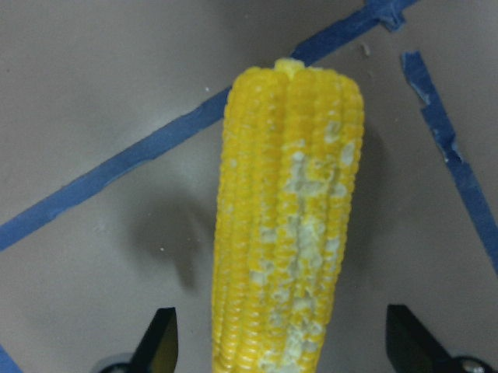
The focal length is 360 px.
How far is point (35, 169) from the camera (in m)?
0.160
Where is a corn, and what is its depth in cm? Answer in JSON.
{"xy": [292, 127], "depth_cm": 11.6}
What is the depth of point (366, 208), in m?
0.171
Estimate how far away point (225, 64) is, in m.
0.155
